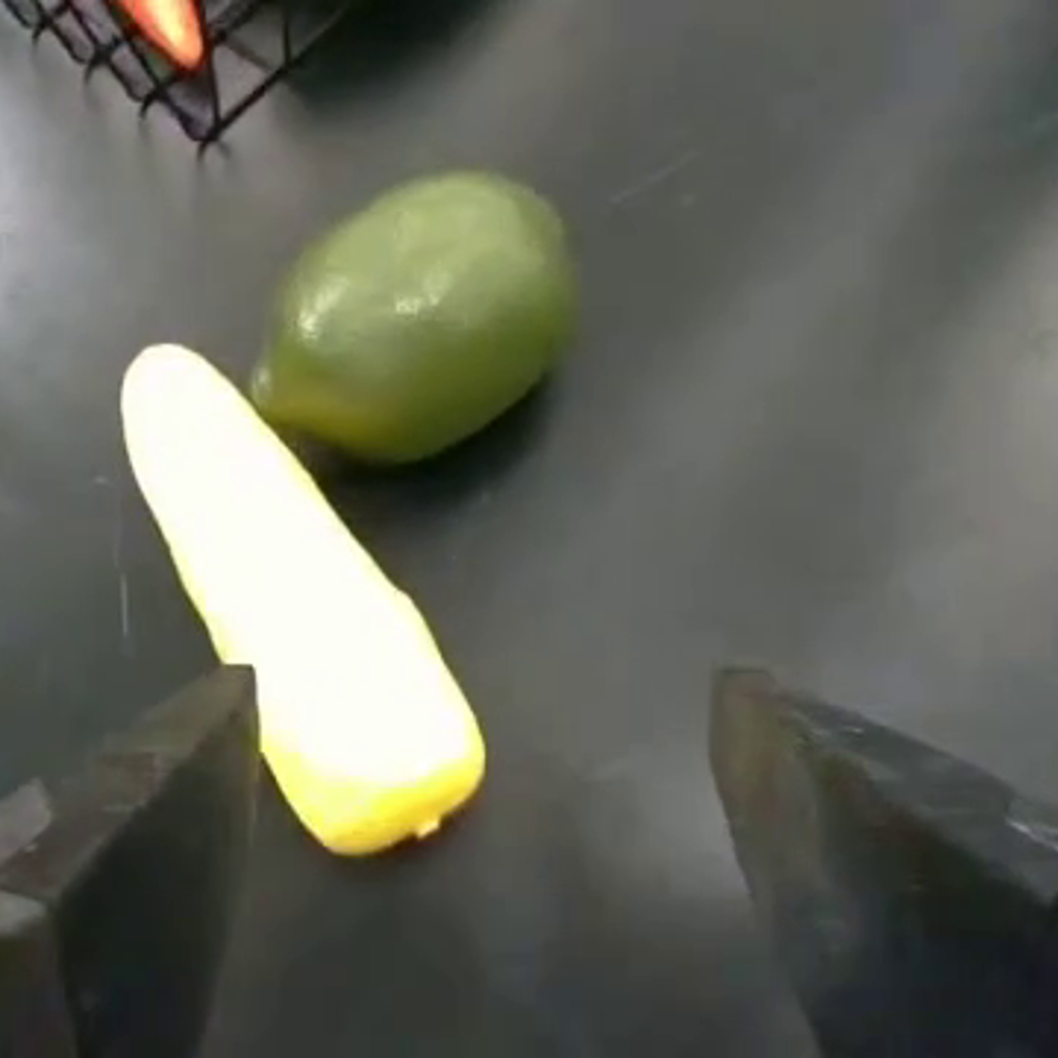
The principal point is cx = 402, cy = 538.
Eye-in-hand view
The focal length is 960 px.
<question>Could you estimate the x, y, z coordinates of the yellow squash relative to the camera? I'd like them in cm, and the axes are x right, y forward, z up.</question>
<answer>(-1.8, 17.3, -2.1)</answer>
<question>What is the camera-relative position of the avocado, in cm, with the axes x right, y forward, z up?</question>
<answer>(0.3, 18.8, 4.4)</answer>
